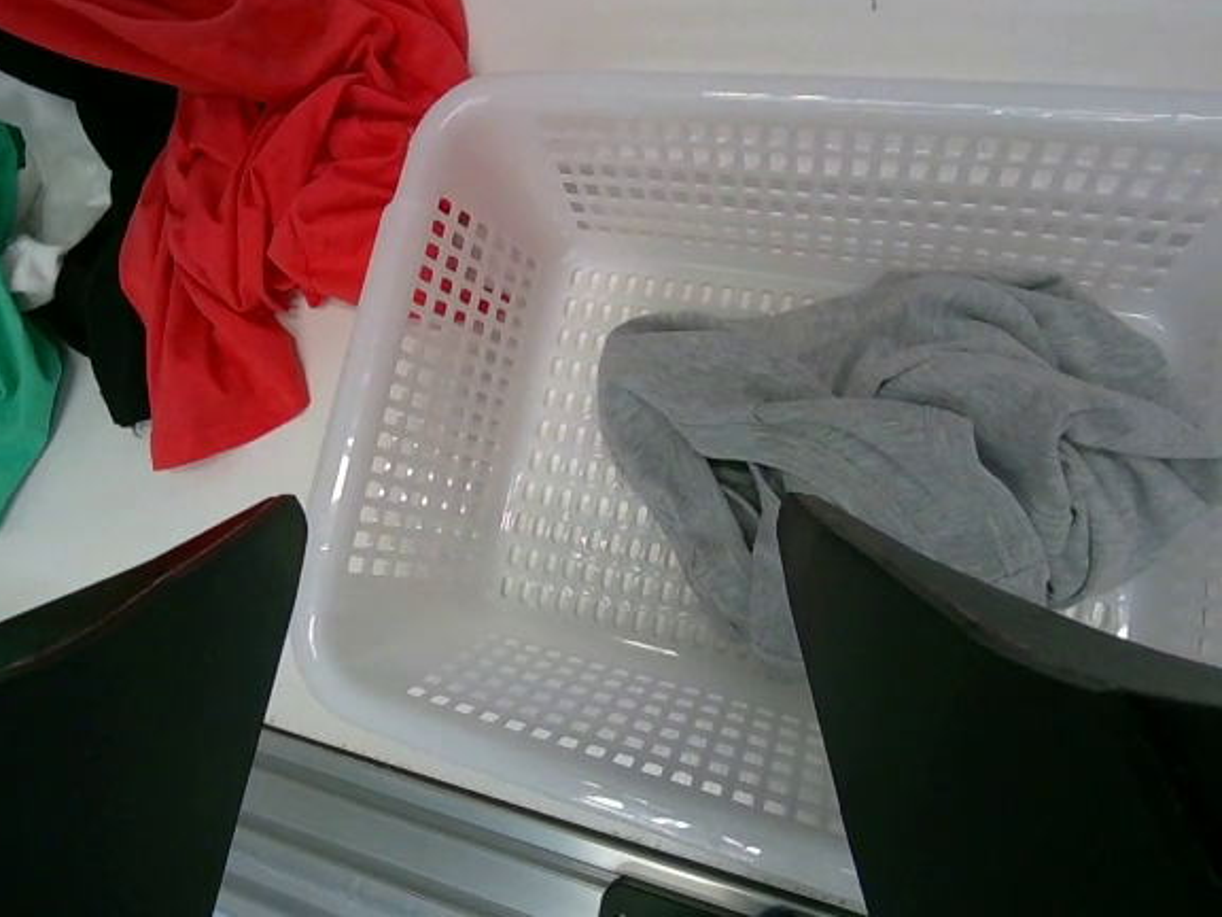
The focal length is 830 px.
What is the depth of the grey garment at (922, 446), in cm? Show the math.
Physical span: about 19.9 cm
Opposite edges: (649, 509), (1177, 388)
Span in the image = sqrt((1177 - 649)^2 + (509 - 388)^2) = 542 px
Depth = focal length * physical span / span in the image = 830 * 19.9 / 542 = 30.5 cm
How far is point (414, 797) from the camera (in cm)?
39.9
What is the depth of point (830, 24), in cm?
41.5
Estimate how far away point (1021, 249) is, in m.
0.330
